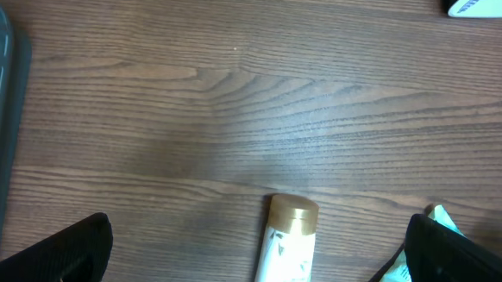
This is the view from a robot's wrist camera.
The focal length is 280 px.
distance gripper fingertips→the gold cap at pixel (292, 210)? (in centimeters)
17.4 cm
